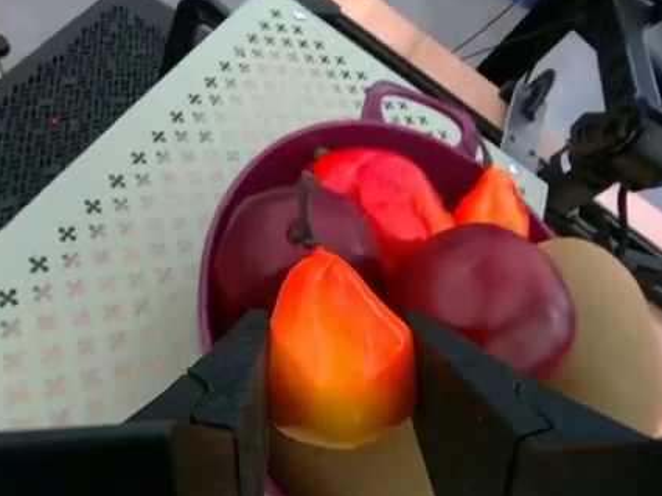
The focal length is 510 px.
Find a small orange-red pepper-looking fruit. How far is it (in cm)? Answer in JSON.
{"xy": [342, 370], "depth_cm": 8.8}
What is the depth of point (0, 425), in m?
0.153
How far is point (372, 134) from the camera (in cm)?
18.2
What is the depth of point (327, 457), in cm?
12.3
